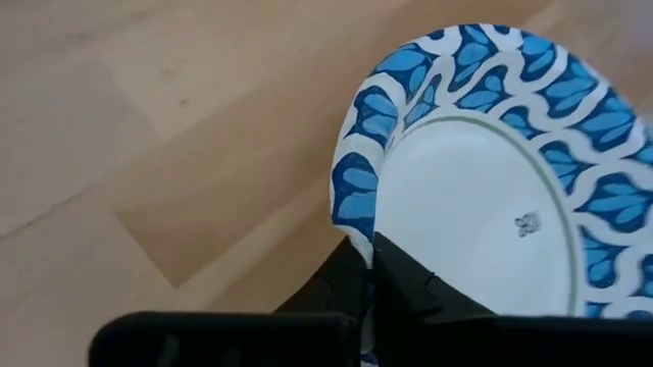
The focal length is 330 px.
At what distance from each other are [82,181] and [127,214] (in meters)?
0.018

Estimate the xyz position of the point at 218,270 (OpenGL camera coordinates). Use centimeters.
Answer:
(-4.0, -3.0, -11.8)

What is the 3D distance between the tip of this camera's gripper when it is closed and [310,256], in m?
0.028

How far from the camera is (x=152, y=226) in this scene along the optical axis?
11.4cm

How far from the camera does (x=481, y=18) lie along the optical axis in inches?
7.25

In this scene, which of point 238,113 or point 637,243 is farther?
point 637,243

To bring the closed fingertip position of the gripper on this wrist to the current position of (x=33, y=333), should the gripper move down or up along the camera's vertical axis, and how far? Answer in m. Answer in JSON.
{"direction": "down", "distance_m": 0.025}

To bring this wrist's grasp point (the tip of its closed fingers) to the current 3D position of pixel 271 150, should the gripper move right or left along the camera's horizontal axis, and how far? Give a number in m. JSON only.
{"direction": "left", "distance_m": 0.033}

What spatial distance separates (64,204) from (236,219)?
0.054 m

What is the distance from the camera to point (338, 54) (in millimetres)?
150

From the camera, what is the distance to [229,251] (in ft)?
0.395

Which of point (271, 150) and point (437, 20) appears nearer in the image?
point (271, 150)

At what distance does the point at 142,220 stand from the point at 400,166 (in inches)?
3.98

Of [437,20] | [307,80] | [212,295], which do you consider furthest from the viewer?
[437,20]

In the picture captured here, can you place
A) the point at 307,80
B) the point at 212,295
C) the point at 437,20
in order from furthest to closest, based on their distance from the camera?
the point at 437,20, the point at 307,80, the point at 212,295

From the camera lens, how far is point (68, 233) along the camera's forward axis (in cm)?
10.5

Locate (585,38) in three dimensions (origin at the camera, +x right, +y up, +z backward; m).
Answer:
(0.166, 0.097, -0.212)

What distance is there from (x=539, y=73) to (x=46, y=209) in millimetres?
198

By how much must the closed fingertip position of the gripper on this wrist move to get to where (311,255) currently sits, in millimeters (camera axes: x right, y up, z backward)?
(-17, -8, -21)

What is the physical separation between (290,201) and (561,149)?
0.449 ft

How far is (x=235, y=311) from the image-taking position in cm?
11.8

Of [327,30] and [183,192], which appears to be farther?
[327,30]

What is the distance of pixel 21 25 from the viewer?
0.364ft

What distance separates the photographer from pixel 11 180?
10.3cm

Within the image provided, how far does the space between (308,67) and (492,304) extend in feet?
0.443

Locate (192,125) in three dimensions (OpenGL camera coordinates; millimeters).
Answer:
(-52, 23, -124)

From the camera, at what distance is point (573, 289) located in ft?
0.535
